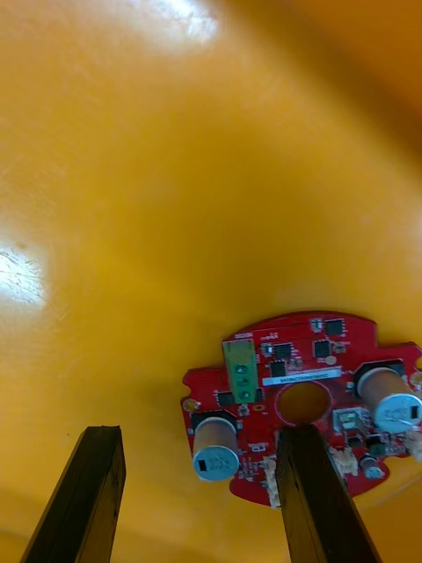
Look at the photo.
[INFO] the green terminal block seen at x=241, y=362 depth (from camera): 12.0 centimetres
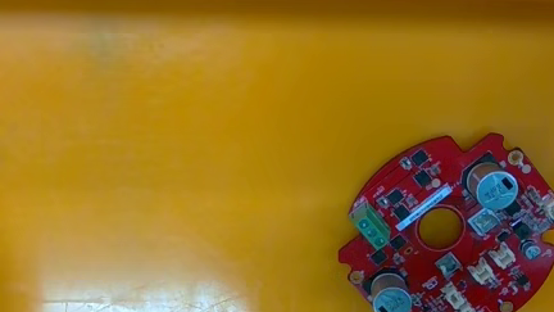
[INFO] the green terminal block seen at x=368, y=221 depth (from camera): 21.2 centimetres
